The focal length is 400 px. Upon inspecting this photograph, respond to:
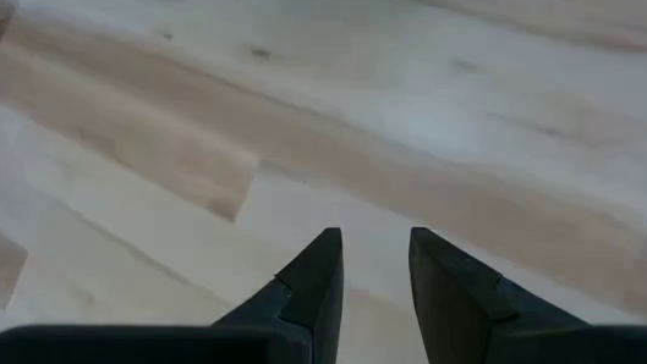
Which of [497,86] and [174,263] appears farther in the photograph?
[174,263]

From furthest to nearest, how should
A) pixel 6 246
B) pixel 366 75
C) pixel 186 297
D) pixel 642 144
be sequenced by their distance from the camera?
1. pixel 6 246
2. pixel 186 297
3. pixel 366 75
4. pixel 642 144

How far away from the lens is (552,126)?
18.8 centimetres

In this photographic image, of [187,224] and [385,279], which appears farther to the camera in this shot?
[187,224]

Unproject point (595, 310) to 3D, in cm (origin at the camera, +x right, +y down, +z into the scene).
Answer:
(12.2, 5.8, 17.4)

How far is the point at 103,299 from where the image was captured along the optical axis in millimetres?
266

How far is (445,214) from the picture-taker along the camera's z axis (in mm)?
200

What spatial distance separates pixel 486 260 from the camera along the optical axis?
0.629ft

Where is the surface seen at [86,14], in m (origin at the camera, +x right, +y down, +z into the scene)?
(-0.177, -0.126, 0.300)

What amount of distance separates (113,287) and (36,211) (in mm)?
91

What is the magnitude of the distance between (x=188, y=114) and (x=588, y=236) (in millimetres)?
233

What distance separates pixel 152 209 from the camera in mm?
261

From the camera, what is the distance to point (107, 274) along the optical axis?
0.267 m

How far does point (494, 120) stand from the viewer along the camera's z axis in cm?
19.7

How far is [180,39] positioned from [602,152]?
10.02 inches

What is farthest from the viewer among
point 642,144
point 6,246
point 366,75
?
point 6,246

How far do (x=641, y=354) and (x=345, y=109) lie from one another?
7.78 inches

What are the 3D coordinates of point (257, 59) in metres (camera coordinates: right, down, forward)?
(-0.040, -0.076, 0.246)

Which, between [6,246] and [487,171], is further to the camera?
[6,246]

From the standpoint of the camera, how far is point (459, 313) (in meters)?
0.070

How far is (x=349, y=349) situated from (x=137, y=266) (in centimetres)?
14.6

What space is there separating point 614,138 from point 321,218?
148mm

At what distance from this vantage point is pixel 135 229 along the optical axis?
0.264 metres
